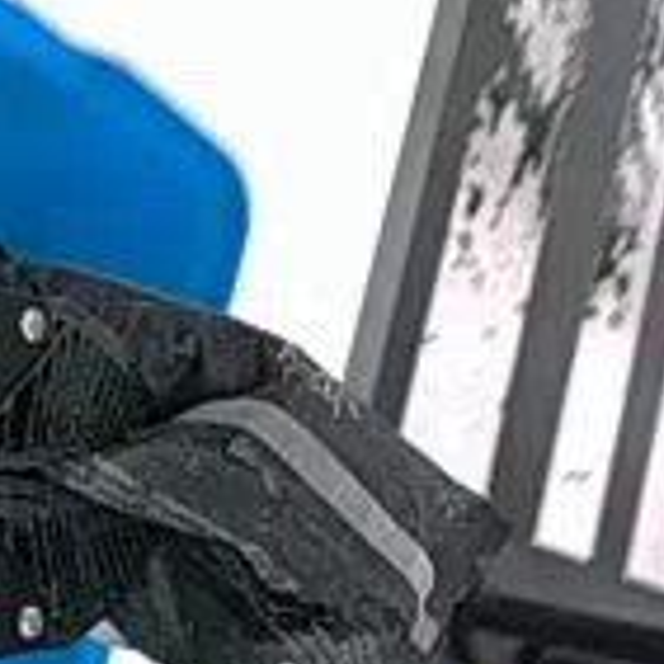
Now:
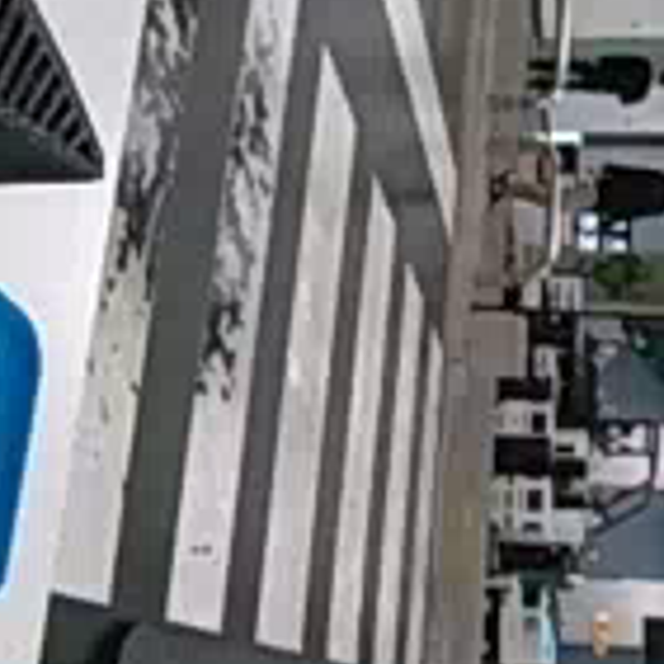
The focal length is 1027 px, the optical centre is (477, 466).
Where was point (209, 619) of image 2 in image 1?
[579, 547]
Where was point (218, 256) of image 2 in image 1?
[619, 176]
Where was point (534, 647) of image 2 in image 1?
out of view
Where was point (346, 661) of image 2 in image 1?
out of view
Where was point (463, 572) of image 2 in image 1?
out of view
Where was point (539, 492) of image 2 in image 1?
out of view
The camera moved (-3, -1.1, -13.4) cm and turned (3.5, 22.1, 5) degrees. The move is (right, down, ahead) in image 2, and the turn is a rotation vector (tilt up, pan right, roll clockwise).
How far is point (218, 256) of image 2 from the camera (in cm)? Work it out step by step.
Match in image 1: (619, 176)
Lens distortion: small
Without the rotation = (619, 176) rotated by (-3.5, -22.1, -5) degrees = (194, 243)
Disparity in x = 194 - 218 = -24 px
Pixels from centre = 194 - 477 = -283 px
Depth = (focal length * move right - pixels from centre * move ahead) / disparity = (1027 * (-3) - (-283) * (-13.4)) / (-24) = (-3081 - 3792.2) / (-24) = -6873.2 / (-24) = 286.4 cm
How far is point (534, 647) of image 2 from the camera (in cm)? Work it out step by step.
Match in image 1: out of view, so can't triangulate
Depth by eye ≈ 983.0 cm
